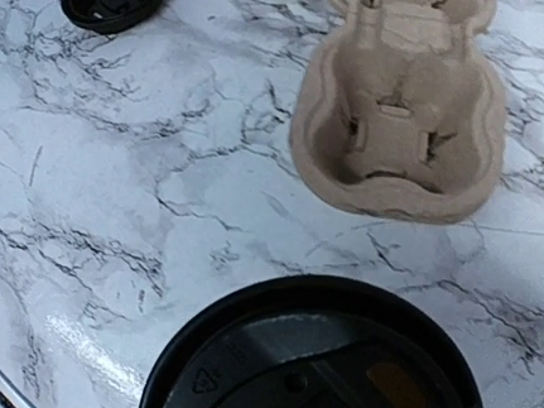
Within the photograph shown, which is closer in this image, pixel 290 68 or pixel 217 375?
pixel 217 375

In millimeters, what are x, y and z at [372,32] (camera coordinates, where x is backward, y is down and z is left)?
(-221, -94, -54)

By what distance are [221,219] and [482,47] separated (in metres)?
0.215

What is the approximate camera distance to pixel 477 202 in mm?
181

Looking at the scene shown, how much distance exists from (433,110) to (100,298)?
225 millimetres

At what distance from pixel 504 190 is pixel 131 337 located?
0.778ft

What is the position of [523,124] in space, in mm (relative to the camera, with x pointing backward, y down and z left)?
(-251, -54, -165)

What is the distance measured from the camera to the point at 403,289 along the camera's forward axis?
228 millimetres

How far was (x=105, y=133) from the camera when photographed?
271mm

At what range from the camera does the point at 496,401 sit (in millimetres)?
204

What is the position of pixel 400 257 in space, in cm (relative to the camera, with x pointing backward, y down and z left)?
(-23.3, 2.9, -7.1)

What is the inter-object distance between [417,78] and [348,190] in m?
0.086

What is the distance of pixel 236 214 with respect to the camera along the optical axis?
0.813 feet

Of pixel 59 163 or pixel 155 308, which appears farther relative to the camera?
pixel 59 163

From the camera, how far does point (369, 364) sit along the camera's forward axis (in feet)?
0.295

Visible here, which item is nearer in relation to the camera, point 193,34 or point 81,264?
point 81,264

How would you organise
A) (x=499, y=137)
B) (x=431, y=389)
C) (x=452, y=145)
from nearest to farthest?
(x=431, y=389)
(x=499, y=137)
(x=452, y=145)

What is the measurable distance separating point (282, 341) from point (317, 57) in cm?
15.7

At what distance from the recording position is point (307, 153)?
19.6 centimetres

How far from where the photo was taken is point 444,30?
0.206 meters

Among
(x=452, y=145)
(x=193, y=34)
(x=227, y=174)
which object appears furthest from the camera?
(x=193, y=34)

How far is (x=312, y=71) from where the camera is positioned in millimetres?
207

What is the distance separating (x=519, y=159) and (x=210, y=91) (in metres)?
0.203
